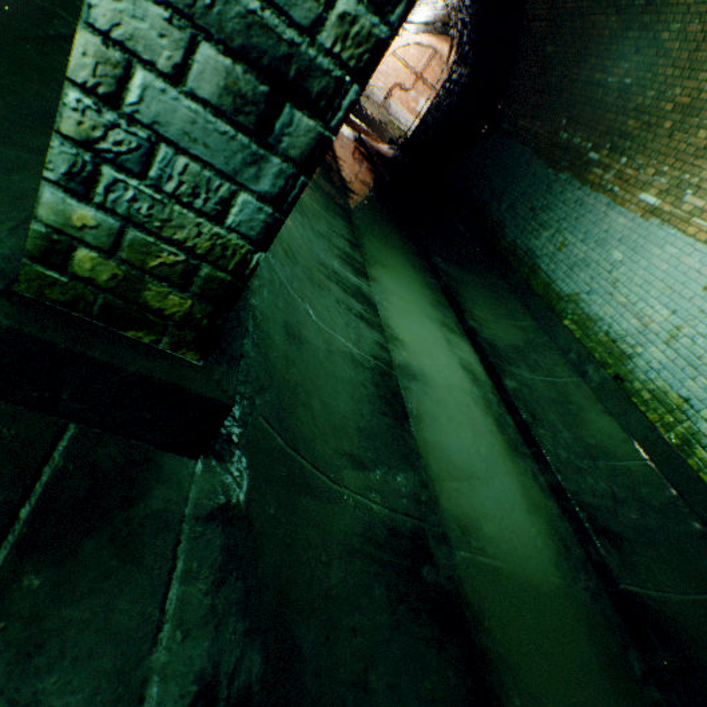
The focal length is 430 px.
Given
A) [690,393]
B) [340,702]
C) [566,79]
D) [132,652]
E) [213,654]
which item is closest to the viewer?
[132,652]

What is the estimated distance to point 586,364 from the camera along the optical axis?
5.32 m

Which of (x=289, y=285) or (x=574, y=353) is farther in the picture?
(x=574, y=353)

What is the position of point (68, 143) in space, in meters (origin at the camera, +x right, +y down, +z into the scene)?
(-0.51, -0.38, 0.79)

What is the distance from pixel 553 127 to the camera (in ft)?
26.3

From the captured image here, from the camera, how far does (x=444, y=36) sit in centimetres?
1924

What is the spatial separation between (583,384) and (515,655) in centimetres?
384

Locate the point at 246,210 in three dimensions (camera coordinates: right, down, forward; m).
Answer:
(-0.22, -0.29, 0.89)

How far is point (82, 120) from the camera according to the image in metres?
0.77

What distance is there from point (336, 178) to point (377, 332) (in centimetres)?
432

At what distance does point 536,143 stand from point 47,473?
9503 mm

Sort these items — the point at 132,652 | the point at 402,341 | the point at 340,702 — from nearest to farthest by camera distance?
the point at 132,652 → the point at 340,702 → the point at 402,341

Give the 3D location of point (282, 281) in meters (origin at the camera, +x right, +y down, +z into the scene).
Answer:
(-0.42, -0.42, 2.55)

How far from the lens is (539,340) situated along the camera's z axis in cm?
580

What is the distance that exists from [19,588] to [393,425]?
1991 mm

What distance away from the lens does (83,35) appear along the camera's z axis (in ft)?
2.30

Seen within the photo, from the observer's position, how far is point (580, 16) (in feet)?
24.5

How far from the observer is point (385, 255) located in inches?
228

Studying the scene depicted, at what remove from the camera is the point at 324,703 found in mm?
1120

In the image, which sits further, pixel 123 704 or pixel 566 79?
pixel 566 79

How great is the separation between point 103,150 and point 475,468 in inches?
114

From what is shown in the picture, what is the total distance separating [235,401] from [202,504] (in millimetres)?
409

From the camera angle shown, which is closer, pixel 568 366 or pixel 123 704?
pixel 123 704
